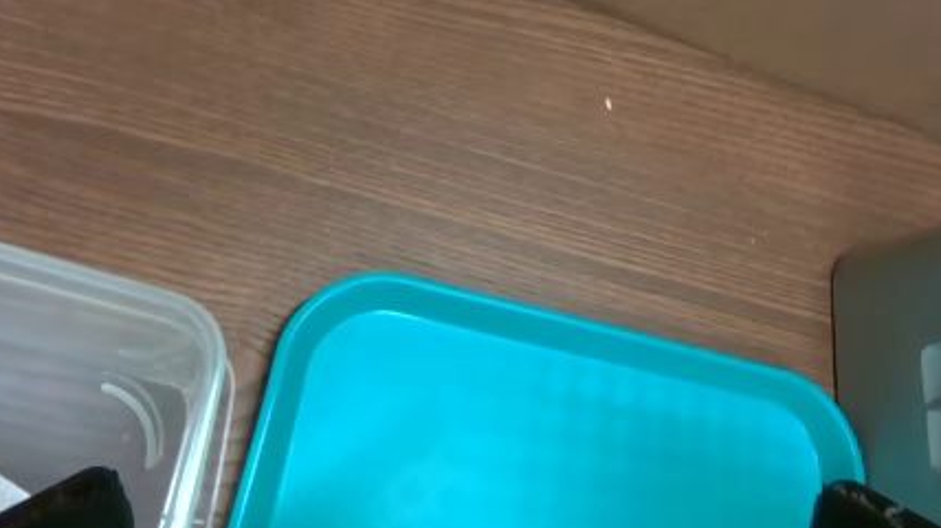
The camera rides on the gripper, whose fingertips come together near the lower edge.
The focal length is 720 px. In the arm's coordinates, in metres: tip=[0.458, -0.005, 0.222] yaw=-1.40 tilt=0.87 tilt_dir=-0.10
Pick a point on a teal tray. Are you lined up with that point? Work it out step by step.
Teal tray: pixel (530, 482)
Spot straight below the gripper: (299, 522)
Error right in the picture ≈ 0.104 m
Error up in the picture ≈ 0.019 m
Picture right, in the arm's axes = (cos(yaw), sin(yaw)) = (cos(-1.40), sin(-1.40)) = (0.170, -0.985)
Picture up, in the arm's axes = (-sin(yaw), cos(yaw)) = (0.985, 0.170)
Move = error right · picture right + error up · picture up = 0.104 · (0.170, -0.985) + 0.019 · (0.985, 0.170) = (0.036, -0.099) m
Target = tip + move = (0.458, -0.005) + (0.036, -0.099) = (0.494, -0.104) m
Distance to move = √(0.036² + (-0.099)²) = 0.105 m
Lined up (within 0.02 m)? 0.105 ≥ 0.02, so no
